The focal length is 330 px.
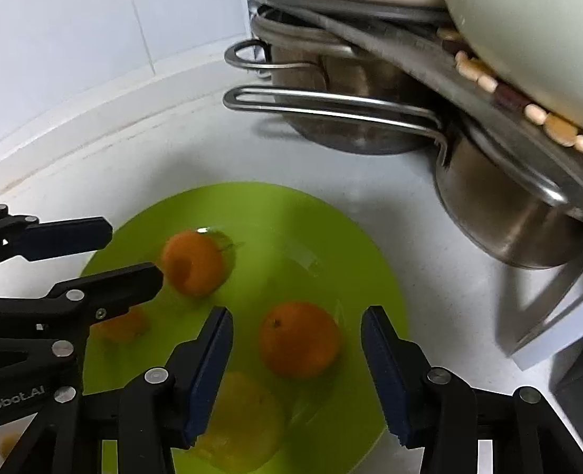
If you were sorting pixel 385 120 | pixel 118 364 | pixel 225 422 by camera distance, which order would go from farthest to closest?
pixel 385 120 > pixel 118 364 > pixel 225 422

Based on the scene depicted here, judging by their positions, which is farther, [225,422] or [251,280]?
[251,280]

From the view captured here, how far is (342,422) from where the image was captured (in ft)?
0.477

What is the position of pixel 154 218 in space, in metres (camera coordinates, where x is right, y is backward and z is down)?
(-0.104, -0.232, -0.013)

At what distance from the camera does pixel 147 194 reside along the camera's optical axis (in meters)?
0.275

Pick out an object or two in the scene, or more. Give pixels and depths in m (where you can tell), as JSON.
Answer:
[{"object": "green plate", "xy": [345, 233], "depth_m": 0.210}, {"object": "smaller orange fruit", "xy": [118, 322]}, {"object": "yellow fruit", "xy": [240, 428], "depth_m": 0.118}]

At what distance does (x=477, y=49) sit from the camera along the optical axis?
0.373ft

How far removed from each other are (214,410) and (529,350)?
0.519 feet

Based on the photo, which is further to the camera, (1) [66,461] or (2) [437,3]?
(2) [437,3]

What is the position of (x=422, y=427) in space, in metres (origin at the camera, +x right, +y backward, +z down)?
(0.031, -0.063, 0.045)

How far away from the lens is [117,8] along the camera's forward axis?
0.251 meters

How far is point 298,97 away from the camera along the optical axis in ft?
0.736

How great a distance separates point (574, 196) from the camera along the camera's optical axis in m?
0.089

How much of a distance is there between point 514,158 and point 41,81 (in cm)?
45.3

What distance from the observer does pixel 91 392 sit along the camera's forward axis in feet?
0.515

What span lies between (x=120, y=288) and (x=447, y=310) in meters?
0.188

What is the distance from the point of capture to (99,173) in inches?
11.86

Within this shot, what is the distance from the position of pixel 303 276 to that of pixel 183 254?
0.077 m
